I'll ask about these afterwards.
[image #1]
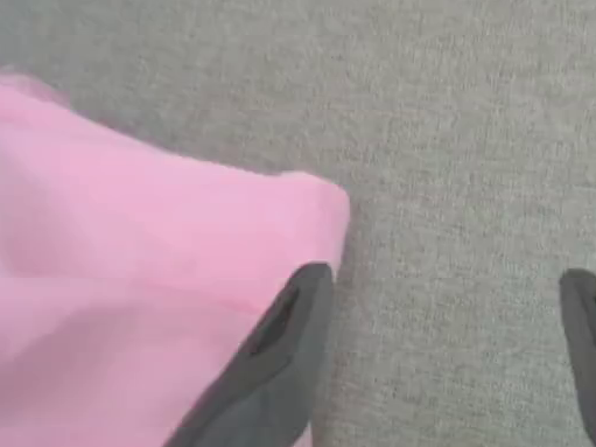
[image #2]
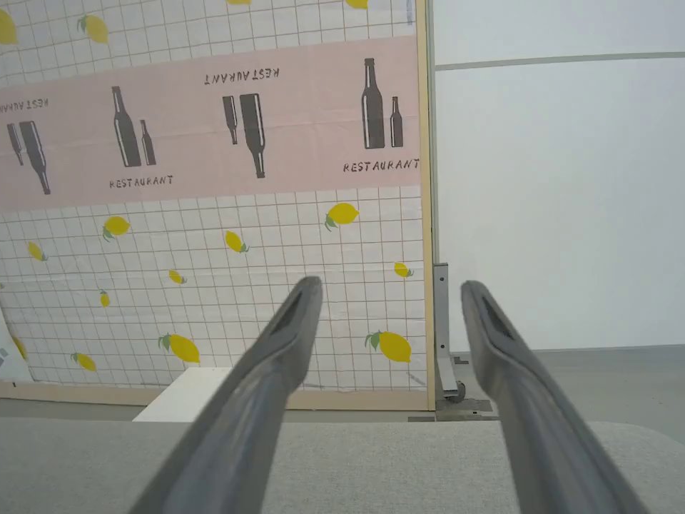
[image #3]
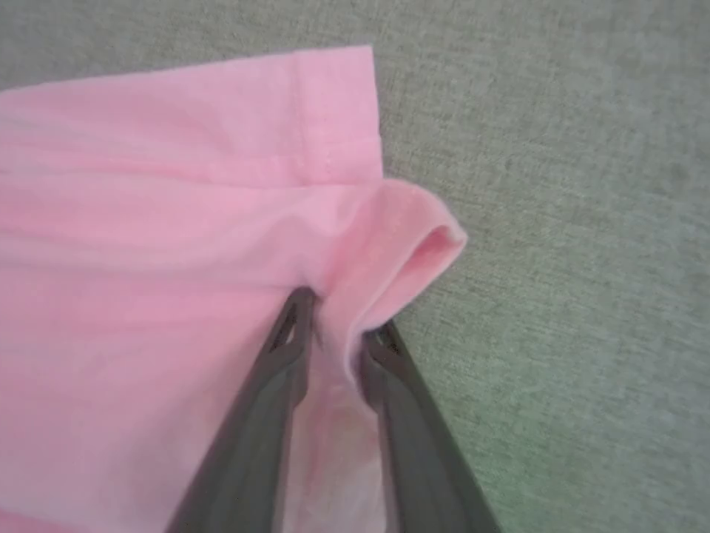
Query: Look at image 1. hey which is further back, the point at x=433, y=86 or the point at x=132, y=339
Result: the point at x=433, y=86
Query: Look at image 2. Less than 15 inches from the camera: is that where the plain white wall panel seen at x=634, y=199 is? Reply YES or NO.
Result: NO
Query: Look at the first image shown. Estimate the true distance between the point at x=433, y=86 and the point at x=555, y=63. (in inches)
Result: 1.7 inches
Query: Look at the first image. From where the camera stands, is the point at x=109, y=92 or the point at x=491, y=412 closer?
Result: the point at x=491, y=412
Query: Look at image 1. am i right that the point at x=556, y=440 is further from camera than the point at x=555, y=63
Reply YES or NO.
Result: NO
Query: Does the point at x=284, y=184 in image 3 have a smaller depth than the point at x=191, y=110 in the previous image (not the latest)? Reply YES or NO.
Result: YES
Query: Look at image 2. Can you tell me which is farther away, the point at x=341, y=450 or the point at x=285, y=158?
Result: the point at x=285, y=158
